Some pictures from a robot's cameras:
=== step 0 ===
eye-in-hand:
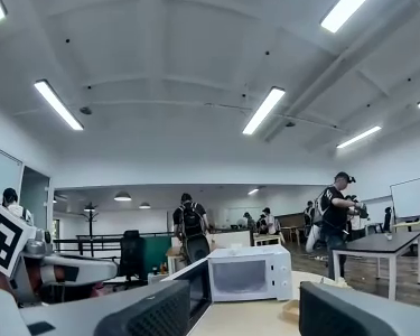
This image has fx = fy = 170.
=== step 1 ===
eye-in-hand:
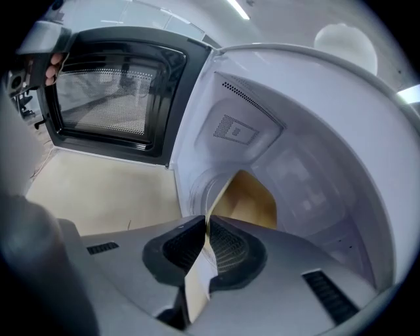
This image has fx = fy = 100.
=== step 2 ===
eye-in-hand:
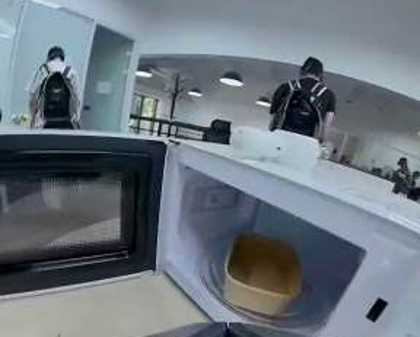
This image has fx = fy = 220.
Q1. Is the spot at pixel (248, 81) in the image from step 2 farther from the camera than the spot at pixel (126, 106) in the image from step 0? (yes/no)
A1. Yes.

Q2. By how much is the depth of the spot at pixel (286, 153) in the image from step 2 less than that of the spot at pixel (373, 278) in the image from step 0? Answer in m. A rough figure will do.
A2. 1.3 metres.

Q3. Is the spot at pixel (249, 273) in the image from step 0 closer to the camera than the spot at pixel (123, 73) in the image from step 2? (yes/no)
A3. Yes.

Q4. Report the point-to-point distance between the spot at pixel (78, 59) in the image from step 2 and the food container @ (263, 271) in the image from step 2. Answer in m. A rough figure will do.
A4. 3.9 metres.

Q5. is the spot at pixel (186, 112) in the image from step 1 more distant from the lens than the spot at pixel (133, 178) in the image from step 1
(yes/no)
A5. No.

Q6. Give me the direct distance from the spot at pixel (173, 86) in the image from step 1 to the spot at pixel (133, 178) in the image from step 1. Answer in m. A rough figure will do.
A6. 0.2 metres.

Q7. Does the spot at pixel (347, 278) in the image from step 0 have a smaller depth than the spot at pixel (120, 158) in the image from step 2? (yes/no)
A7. No.

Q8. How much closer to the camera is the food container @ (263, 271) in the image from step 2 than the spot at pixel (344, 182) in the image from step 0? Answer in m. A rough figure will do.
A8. 1.6 metres.

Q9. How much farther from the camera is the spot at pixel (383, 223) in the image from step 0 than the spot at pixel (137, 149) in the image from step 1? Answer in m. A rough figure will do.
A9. 3.0 metres.

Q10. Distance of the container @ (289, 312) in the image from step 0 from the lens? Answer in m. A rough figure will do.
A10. 0.5 metres.

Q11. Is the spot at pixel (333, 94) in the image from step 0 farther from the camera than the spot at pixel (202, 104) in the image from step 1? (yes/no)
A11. Yes.

